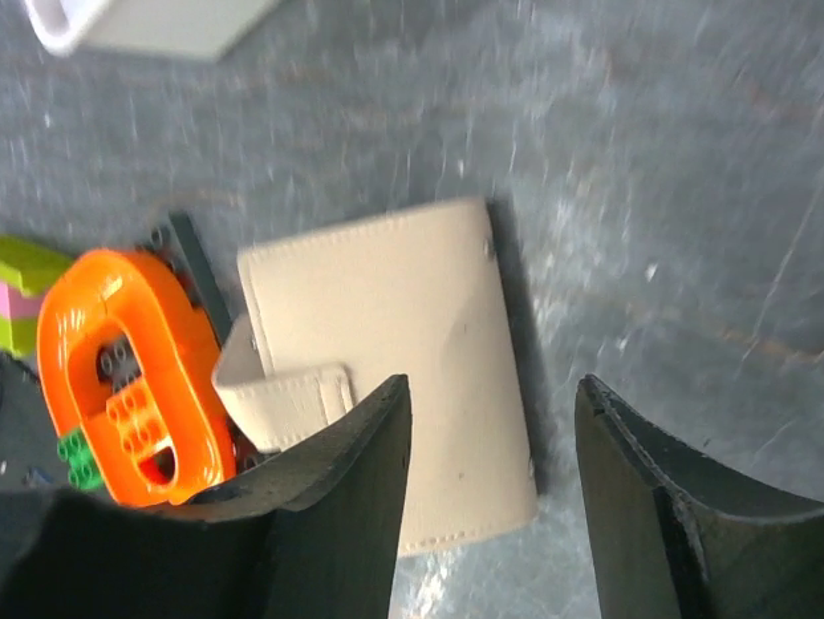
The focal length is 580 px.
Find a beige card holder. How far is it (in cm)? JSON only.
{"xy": [374, 292], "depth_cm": 17.6}
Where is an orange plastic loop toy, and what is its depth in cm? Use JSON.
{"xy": [116, 311], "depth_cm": 25.9}
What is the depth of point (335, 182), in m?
0.220
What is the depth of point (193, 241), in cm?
26.3
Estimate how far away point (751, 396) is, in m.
0.160
